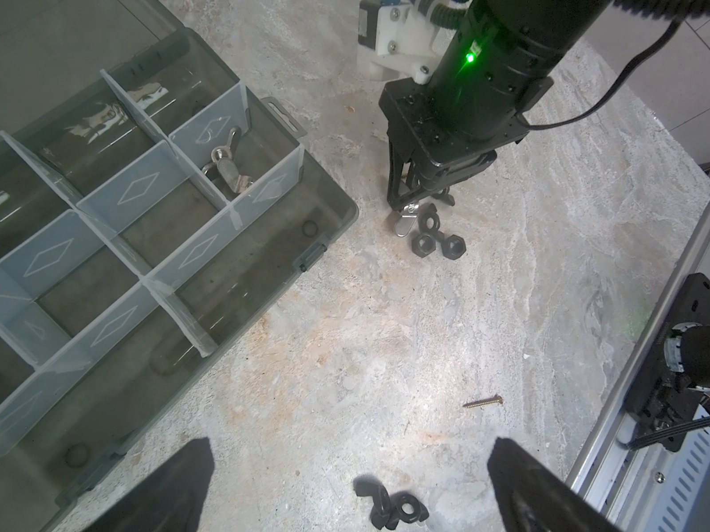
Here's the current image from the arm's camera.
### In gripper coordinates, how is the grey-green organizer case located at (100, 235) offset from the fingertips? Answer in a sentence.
Using the gripper's own axes, the move from the fingertips to the grey-green organizer case located at (100, 235) is 16.0 centimeters to the left, 2.7 centimeters up and 12.7 centimeters forward.

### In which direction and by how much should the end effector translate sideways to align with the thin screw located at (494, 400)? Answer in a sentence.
The lateral move that lines the hand up with the thin screw located at (494, 400) is 14.4 centimeters to the right.

